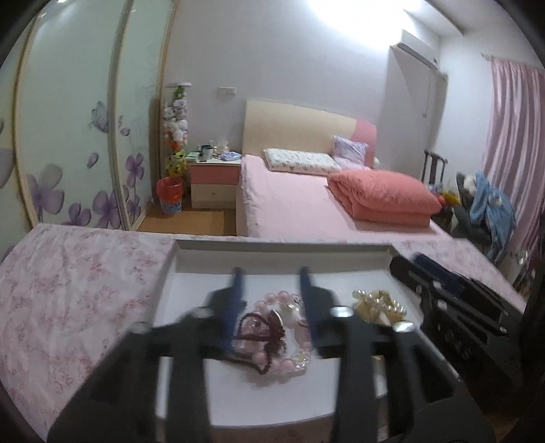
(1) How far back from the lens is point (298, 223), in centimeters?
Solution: 103.6 cm
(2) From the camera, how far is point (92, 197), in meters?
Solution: 0.882 m
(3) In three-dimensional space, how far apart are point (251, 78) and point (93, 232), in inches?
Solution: 79.2 in
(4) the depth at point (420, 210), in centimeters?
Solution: 110.9 cm
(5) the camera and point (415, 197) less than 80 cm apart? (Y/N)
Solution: N
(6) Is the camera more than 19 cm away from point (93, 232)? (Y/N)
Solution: Y
